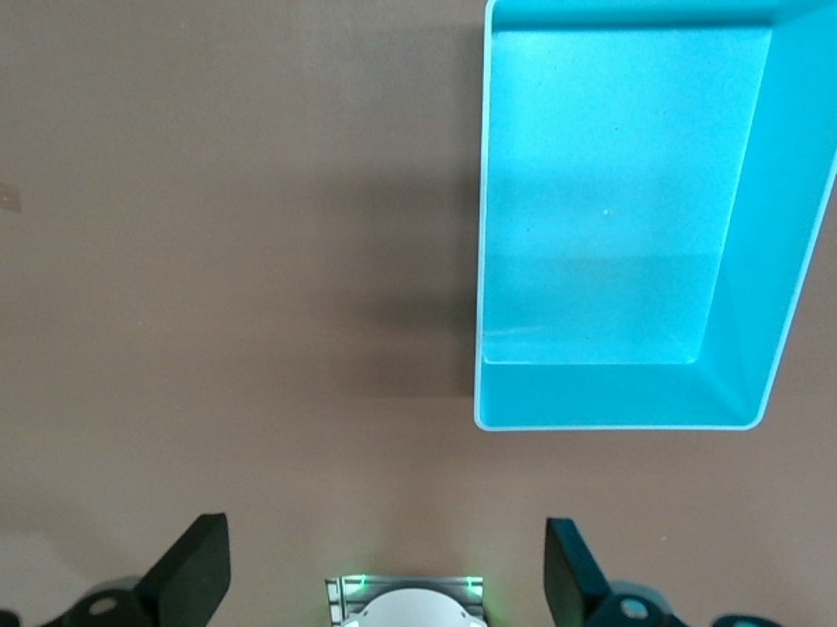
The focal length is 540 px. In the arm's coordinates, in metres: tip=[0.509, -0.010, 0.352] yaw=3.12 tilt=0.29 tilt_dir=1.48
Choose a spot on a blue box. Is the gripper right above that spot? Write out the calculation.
Blue box: pixel (666, 135)
Spot straight below the gripper: (419, 247)
Error right in the picture ≈ 0.210 m
Error up in the picture ≈ 0.097 m
Picture right, in the arm's axes = (cos(yaw), sin(yaw)) = (cos(3.12), sin(3.12)) = (-1.000, 0.022)
Picture up, in the arm's axes = (-sin(yaw), cos(yaw)) = (-0.022, -1.000)
Move = error right × picture right + error up × picture up = 0.210 × (-1.000, 0.022) + 0.097 × (-0.022, -1.000) = (-0.212, -0.092) m
New position = tip + move = (0.509, -0.010) + (-0.212, -0.092) = (0.297, -0.102) m
Length of the move = √((-0.212)² + (-0.092)²) = 0.231 m
Lined up (within 0.02 m)? 0.231 ≥ 0.02, so no
